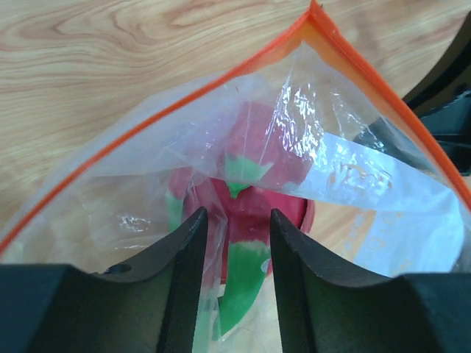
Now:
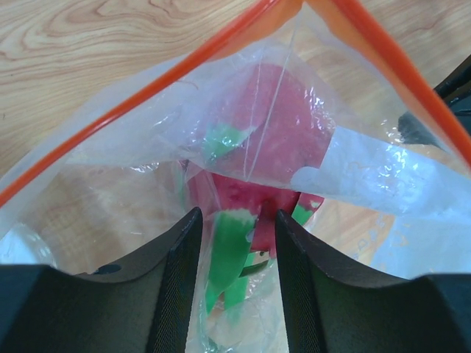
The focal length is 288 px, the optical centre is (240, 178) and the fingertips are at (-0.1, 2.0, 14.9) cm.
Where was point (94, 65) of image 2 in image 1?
[51, 85]
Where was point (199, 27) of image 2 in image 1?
[167, 54]
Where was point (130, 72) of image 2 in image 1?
[92, 95]
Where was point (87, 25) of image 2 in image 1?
[44, 42]
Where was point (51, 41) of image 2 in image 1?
[1, 55]
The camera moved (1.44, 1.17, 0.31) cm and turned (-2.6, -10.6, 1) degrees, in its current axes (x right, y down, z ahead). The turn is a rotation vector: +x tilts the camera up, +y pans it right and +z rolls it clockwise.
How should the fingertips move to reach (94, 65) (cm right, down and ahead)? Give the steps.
Match in image 1: (51, 85)
Lens distortion: small
With the camera's turn undone = (51, 85) rotated by (2.6, 10.6, -1) degrees = (116, 83)
Shift in x = 116 - 94 = 22 px
Pixels from centre = 116 - 240 = -124 px
Depth = (focal length * move right - pixels from centre * move ahead) / shift = (288 * 1.44 - (-124) * 0.31) / 22 = (414.72 - (-38.44)) / 22 = 453.16 / 22 = 20.6 cm
Right of the camera: about -10.6 cm
Down from the camera: about -8.2 cm
Offset = (right, down, depth) - fingertips = (-10.6, -8.2, 20.6) - (-0.1, 2.0, 14.9) = (-10.5, -10.2, 5.7) cm
Is that point where the fingertips would close? no
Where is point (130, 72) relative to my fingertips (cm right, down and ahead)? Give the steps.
Match in image 1: (92, 95)
Lens distortion: small
With the camera's turn undone = (92, 95) rotated by (2.6, 10.6, -1) degrees = (151, 89)
Shift in x = 151 - 130 = 21 px
Pixels from centre = 151 - 240 = -89 px
Depth = (focal length * move right - pixels from centre * move ahead) / shift = (288 * 1.44 - (-89) * 0.31) / 21 = (414.72 - (-27.59)) / 21 = 442.31 / 21 = 21.1 cm
Right of the camera = (x - centre x) * depth / focal length = (130 - 240) * 21.1 / 288 = -8.1 cm
Down from the camera = (y - centre y) * depth / focal length = (72 - 178) * 21.1 / 288 = -7.8 cm
Offset = (right, down, depth) - fingertips = (-8.1, -7.8, 21.1) - (-0.1, 2.0, 14.9) = (-8.0, -9.8, 6.2) cm
Is that point where the fingertips would close? no
